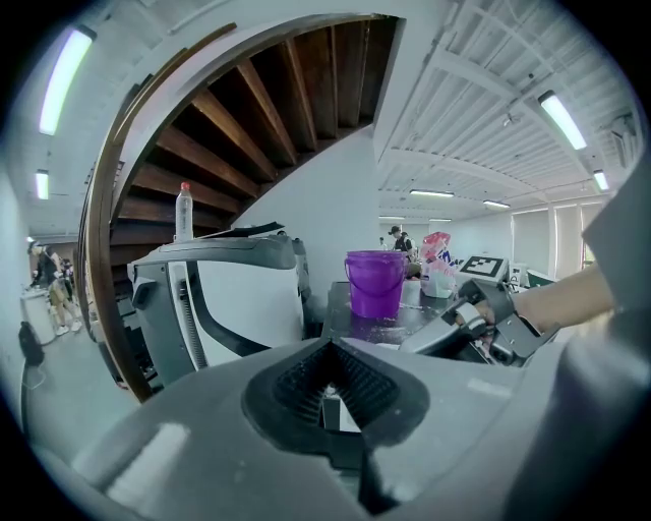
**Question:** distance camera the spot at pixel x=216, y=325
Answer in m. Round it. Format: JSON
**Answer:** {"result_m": 0.37}

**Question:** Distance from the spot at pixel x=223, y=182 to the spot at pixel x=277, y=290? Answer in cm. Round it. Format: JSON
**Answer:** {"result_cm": 118}

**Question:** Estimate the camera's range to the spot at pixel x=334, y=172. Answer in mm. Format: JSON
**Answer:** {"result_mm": 1512}

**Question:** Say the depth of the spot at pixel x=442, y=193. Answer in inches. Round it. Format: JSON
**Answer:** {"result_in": 122}

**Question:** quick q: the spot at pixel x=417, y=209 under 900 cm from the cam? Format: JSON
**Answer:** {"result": true}

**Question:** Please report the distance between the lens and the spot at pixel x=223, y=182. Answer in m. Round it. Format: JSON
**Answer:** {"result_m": 1.05}

